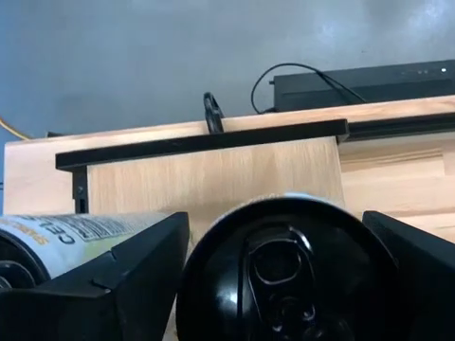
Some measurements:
On which side, left or right, of the fingers is the can at (9, 251)? To bring the tool in line with the can at (9, 251), nudge it left.
Estimate the camera's range to the can at (9, 251). Use millimetres. In this image, the depth of the can at (9, 251) is roughly 80 millimeters.
